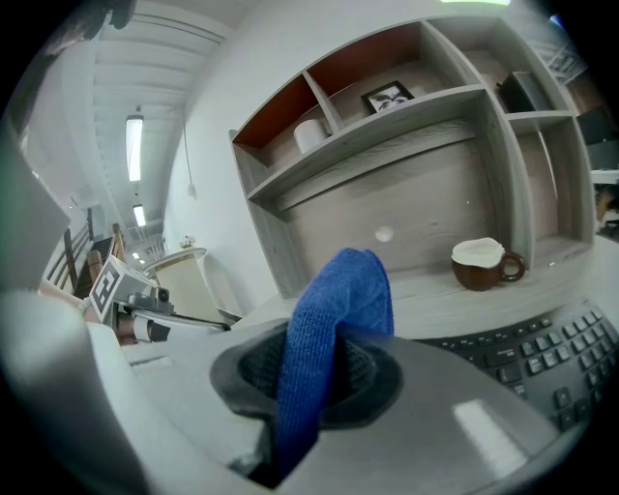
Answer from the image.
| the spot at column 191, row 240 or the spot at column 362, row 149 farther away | The spot at column 191, row 240 |
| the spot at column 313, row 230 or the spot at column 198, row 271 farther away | The spot at column 198, row 271 |
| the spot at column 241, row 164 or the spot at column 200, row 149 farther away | The spot at column 200, row 149 |
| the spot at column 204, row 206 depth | 101 cm |
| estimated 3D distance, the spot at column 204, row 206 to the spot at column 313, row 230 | 106 cm |
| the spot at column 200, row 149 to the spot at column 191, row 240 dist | 75 cm |
